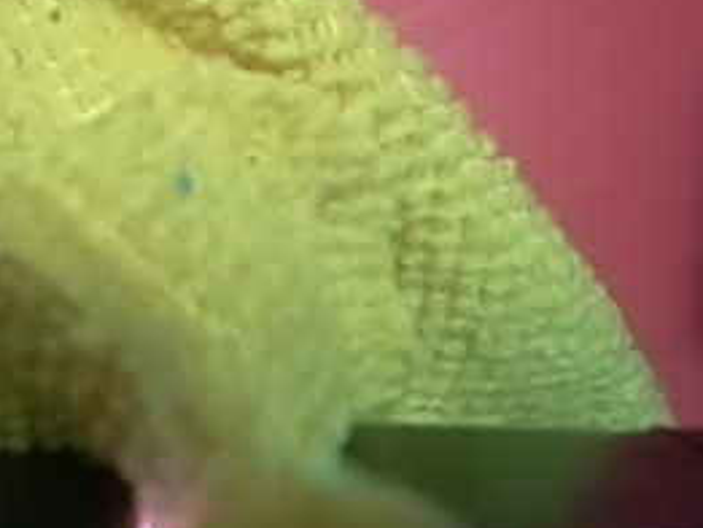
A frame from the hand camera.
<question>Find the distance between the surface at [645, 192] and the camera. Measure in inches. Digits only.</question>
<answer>6.2</answer>
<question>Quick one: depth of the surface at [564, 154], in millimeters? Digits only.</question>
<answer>152</answer>
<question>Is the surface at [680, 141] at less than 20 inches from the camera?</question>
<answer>Yes</answer>
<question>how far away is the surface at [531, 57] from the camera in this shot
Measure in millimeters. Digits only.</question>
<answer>150</answer>
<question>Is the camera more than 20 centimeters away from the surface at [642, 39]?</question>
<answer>No</answer>
